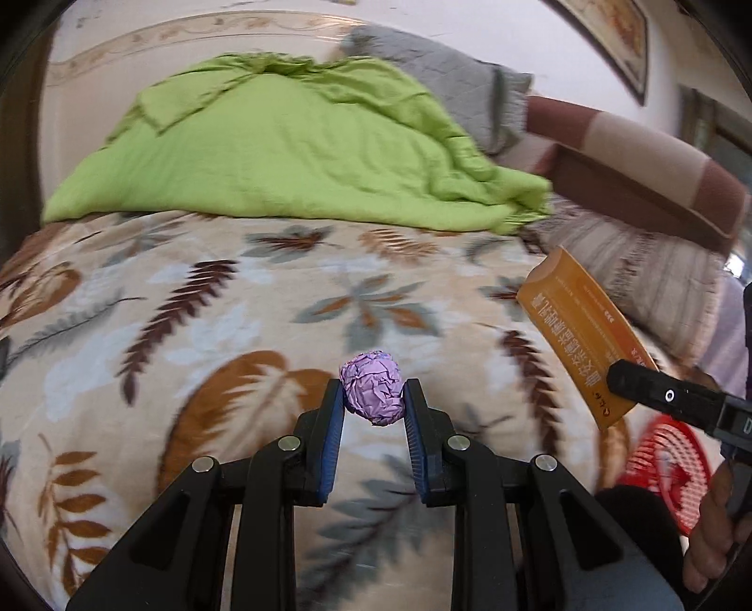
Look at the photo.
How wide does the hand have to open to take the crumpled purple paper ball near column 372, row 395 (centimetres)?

2.4 cm

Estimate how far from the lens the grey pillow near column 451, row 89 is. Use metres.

0.685 m

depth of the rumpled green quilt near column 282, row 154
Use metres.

0.497 m

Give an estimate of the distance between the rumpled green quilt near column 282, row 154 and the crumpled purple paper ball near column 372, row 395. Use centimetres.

55.4 cm

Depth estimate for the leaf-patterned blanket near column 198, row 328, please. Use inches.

9.2 in

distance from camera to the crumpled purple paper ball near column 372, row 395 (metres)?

0.108 m

